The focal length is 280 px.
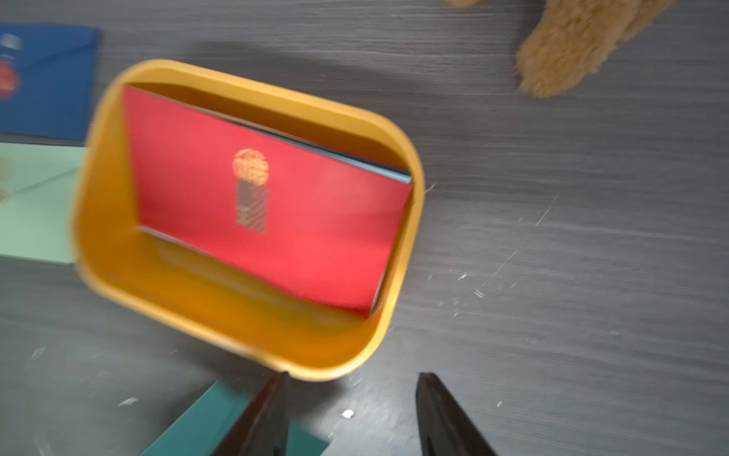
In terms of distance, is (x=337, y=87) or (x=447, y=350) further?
(x=337, y=87)

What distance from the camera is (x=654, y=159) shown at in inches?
8.31

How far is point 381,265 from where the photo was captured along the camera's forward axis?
192mm

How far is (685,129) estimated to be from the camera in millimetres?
209

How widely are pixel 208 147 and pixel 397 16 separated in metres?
0.188

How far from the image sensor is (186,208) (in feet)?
0.728

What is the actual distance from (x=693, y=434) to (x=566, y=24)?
0.921ft

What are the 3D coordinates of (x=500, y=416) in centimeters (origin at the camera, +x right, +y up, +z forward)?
(10.6, -13.6, 22.0)

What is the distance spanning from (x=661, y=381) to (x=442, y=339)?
0.505 feet

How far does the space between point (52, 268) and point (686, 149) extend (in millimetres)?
576

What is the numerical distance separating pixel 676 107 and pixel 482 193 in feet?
0.492

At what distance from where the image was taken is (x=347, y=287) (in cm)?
20.6

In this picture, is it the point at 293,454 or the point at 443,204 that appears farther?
the point at 443,204

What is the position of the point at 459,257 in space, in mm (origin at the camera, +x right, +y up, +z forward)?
(77, -22, 228)

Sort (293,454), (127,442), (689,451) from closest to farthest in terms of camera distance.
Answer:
(293,454) < (689,451) < (127,442)

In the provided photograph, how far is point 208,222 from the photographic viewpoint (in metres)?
0.220

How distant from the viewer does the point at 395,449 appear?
231mm

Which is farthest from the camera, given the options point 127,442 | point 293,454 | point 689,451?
point 127,442

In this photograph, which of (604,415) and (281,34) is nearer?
(604,415)

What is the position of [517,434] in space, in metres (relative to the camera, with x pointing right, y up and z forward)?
(0.118, -0.148, 0.218)

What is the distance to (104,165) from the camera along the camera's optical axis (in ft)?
0.693

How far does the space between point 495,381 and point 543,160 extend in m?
0.166

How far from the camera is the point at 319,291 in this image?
0.701 feet
